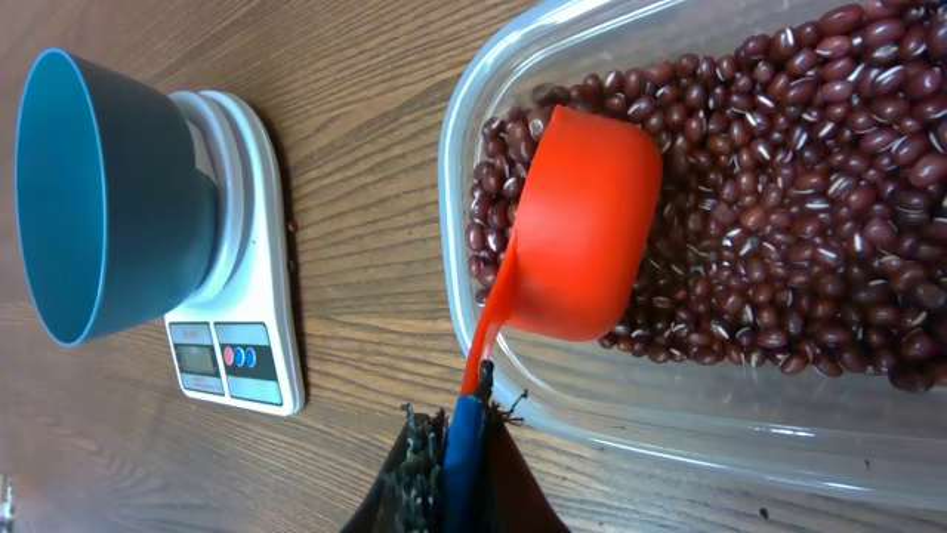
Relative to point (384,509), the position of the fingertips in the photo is higher.
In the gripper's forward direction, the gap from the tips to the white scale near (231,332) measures 20 centimetres.
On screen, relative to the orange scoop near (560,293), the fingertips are lower.
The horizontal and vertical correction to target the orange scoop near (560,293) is 2 centimetres to the right and 2 centimetres up.
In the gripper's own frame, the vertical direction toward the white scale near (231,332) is down.
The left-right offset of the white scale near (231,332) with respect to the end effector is 16 centimetres to the left.
